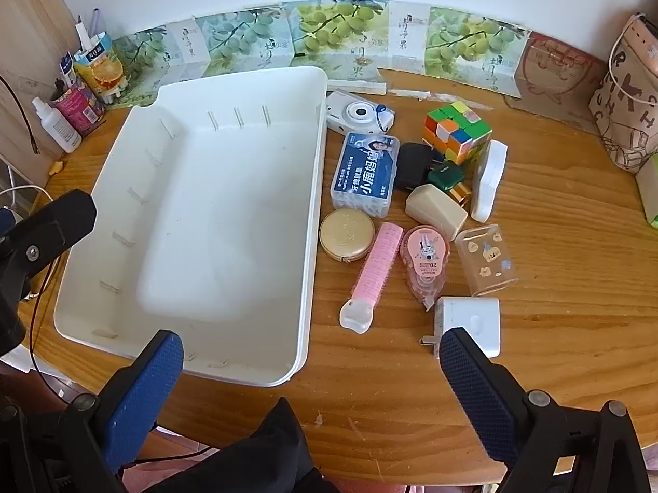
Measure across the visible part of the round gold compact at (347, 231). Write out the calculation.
True size ≈ 5.4 cm
Endpoints: (347, 208), (347, 262)
Apparent size = 262 − 208 = 54 px
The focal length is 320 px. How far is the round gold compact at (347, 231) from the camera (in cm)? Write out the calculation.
Distance = focal length × true size ÷ apparent size = 320 × 5.4 ÷ 54 = 32.0 cm
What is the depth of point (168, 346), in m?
0.097
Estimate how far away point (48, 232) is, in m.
0.080
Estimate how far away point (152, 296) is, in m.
0.315
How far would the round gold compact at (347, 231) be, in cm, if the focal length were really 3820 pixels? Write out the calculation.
Distance = focal length × true size ÷ apparent size = 3820 × 5.4 ÷ 54 = 382.0 cm
